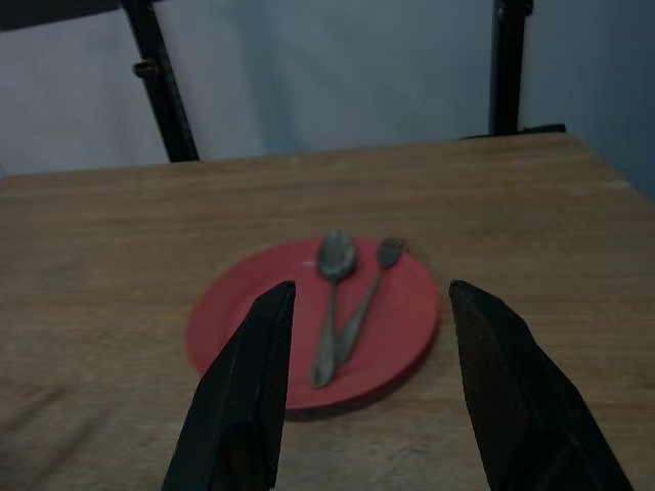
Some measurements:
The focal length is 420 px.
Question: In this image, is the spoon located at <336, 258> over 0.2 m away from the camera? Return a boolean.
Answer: true

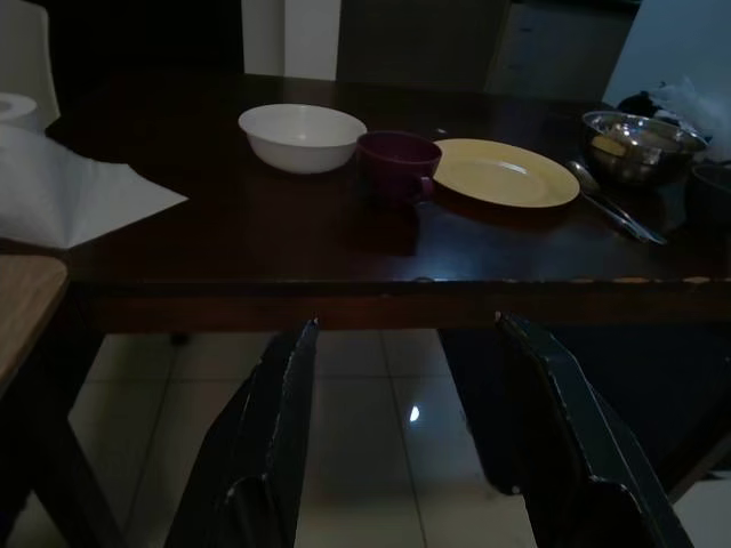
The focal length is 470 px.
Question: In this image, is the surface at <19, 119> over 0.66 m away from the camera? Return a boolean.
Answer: false

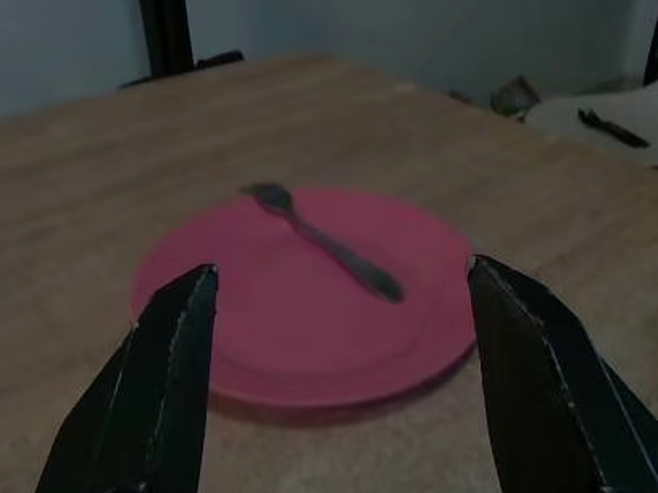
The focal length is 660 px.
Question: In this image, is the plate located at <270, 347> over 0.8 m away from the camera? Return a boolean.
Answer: false

